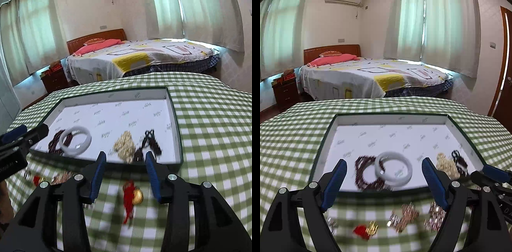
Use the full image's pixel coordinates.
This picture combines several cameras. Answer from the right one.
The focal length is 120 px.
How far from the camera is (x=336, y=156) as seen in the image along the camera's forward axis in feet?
0.73

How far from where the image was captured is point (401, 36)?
1560 mm

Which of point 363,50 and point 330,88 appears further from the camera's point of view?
point 363,50

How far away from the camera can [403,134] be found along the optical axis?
0.29 m

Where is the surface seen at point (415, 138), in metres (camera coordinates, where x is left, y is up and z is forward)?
(-0.072, -0.029, 0.285)

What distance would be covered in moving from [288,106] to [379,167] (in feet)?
7.05

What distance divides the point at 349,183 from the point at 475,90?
1.82m

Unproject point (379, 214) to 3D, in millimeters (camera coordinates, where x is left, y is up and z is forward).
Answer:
(9, -128, 138)

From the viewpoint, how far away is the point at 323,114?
1.176 ft

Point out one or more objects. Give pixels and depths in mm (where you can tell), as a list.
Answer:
- dark red bead bracelet (362,169)
- red-gold charm (365,231): 111 mm
- white bangle (394,168)
- bed (375,77): 554 mm
- wooden nightstand (285,91)
- shallow white-lined box (336,124): 300 mm

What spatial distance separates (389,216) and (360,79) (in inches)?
24.05

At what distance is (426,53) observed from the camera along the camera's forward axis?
58.42 inches

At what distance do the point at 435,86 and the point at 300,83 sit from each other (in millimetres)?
2181

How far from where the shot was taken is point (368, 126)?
314 millimetres

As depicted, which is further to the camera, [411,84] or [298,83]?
[298,83]

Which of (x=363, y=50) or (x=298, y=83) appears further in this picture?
(x=363, y=50)

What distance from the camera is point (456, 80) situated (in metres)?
1.42

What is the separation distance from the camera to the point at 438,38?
1.24 meters
